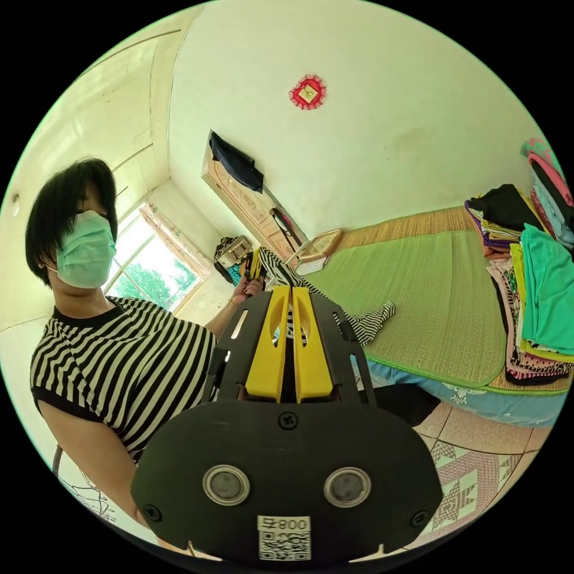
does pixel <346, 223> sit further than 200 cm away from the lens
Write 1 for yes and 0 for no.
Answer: 0
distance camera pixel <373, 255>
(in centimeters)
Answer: Maybe 106.7 cm.
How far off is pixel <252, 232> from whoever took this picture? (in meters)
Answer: Close to 2.844 m.
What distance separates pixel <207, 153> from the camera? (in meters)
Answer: Depth: 1.698 m.
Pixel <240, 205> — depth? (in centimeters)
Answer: 247.2 cm or so.
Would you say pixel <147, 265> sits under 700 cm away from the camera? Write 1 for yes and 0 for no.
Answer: 1
